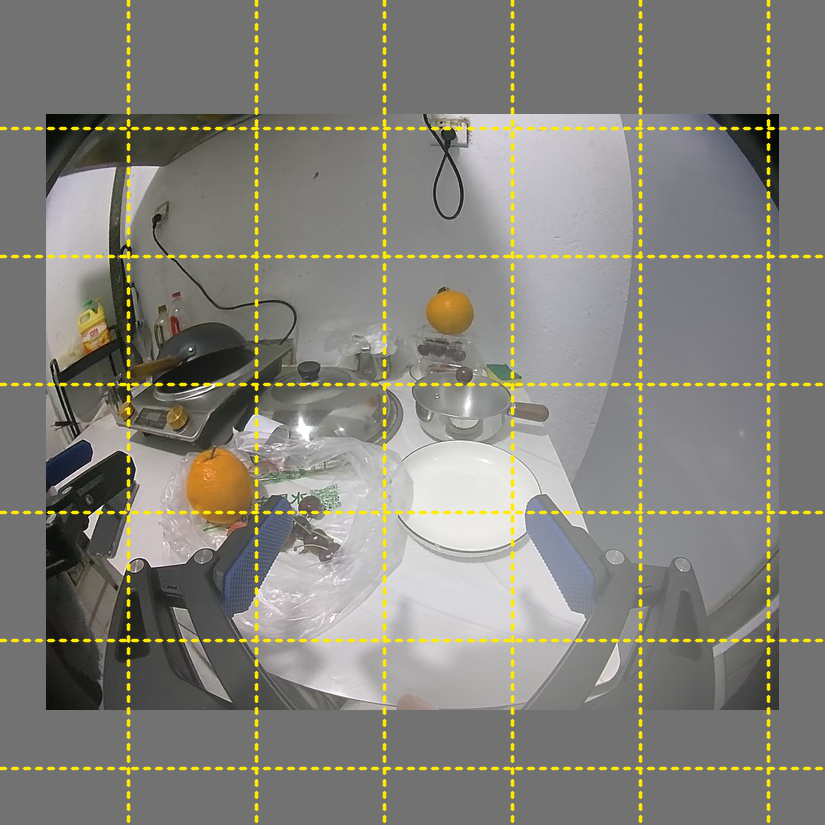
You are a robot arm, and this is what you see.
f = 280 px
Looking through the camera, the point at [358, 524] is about 27.3 centimetres away.
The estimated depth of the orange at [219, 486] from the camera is 26.2 centimetres.
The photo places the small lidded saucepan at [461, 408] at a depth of 45.3 centimetres.
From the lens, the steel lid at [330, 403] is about 44.3 centimetres away.
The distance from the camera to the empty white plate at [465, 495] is 34.4 centimetres.
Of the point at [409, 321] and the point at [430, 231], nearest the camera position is the point at [430, 231].
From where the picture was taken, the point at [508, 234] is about 53.5 centimetres away.
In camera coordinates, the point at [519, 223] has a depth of 51.6 centimetres.
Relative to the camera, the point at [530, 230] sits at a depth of 52.1 centimetres.
